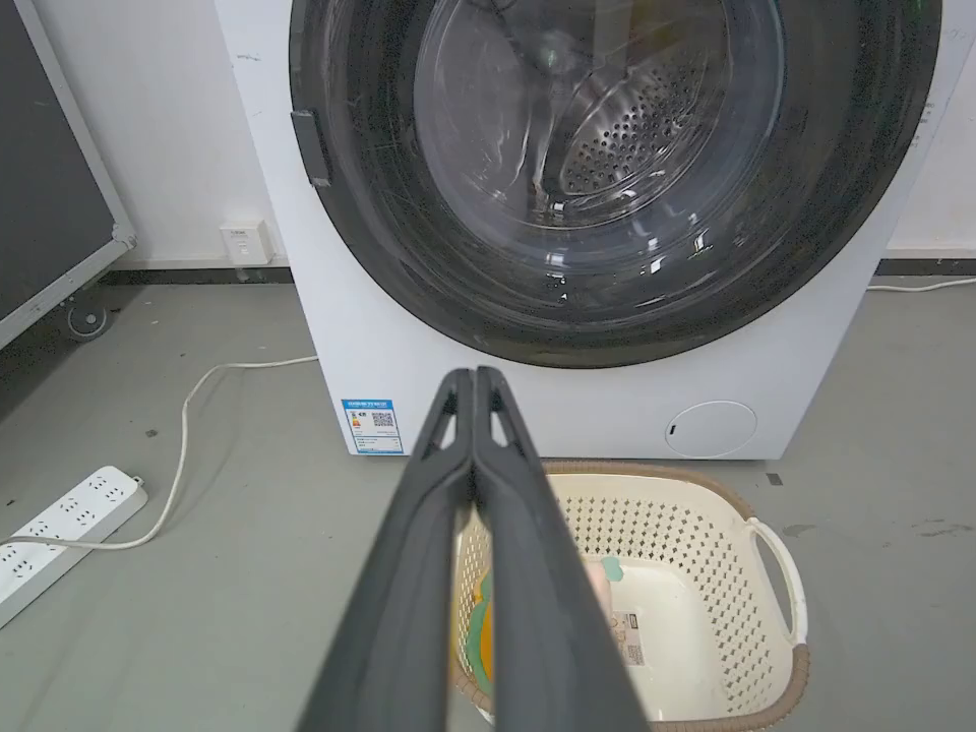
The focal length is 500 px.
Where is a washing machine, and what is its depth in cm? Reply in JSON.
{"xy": [588, 181], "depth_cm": 48.2}
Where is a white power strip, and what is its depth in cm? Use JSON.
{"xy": [23, 567], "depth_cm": 60.7}
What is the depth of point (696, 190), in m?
0.472
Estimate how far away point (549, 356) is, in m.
0.523
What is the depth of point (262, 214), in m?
1.087
